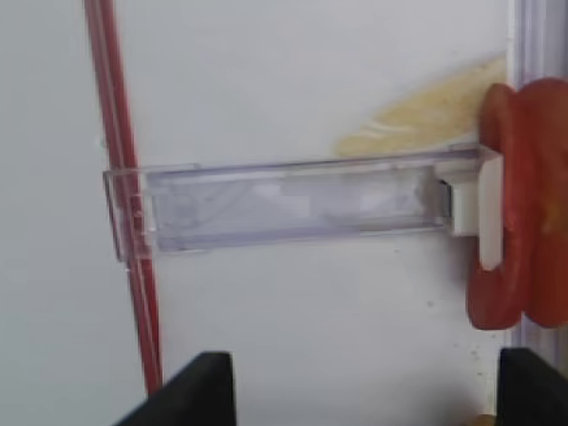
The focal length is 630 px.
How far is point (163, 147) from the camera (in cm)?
26.3
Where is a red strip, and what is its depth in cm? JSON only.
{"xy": [98, 3], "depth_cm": 24.7}
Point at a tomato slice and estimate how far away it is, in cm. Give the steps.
Position in the image: (497, 292)
Opposite edges: (497, 329), (514, 92)
Apparent size = sqrt((514 - 497)**2 + (329 - 92)**2) = 238 px
Physical size ~ 8.7 cm
Distance from the camera = focal length * physical size / apparent size = 630 * 8.7 / 238 = 23.0 cm
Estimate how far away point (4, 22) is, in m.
0.248
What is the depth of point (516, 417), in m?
0.098
